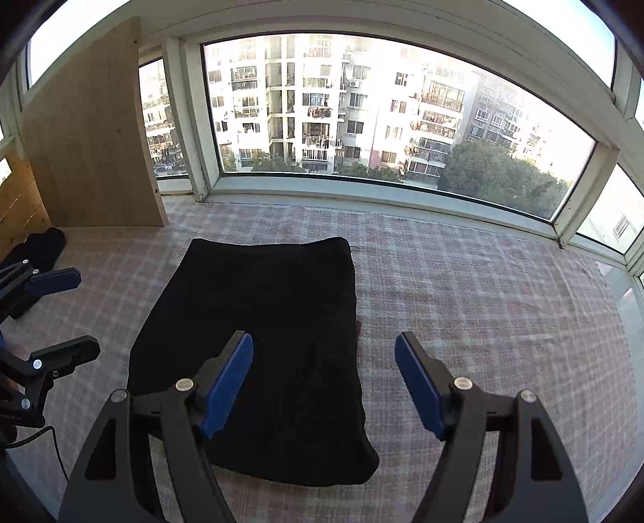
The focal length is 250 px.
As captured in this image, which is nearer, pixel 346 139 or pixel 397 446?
pixel 397 446

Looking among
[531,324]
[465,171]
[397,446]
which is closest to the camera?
[397,446]

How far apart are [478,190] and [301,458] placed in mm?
566

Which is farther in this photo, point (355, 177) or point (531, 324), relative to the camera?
point (355, 177)

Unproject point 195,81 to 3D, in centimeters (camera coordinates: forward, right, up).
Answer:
(30.1, -21.7, 31.2)

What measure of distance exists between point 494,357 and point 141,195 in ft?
2.143

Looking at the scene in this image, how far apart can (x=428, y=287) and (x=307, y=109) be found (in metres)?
0.358

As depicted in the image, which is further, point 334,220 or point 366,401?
point 334,220

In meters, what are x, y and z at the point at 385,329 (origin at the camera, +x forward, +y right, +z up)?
(0.306, 0.082, -0.088)

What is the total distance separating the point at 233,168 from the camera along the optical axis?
476 mm

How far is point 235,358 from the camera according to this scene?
93 mm

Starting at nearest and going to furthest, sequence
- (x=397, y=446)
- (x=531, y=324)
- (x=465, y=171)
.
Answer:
(x=397, y=446), (x=531, y=324), (x=465, y=171)

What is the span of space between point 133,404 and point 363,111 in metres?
0.462

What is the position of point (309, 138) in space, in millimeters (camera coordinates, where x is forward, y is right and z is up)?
(421, -23, 229)

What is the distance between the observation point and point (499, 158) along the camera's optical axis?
382mm

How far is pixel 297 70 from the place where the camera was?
0.319 meters

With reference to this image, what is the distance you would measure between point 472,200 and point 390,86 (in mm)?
310

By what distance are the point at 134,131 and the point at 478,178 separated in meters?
0.658

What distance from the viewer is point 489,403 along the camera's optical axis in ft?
0.198

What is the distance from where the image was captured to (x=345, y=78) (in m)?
0.325

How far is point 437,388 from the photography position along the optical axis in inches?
2.76

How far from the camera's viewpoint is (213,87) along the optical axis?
13.23 inches

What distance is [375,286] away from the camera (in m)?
0.349
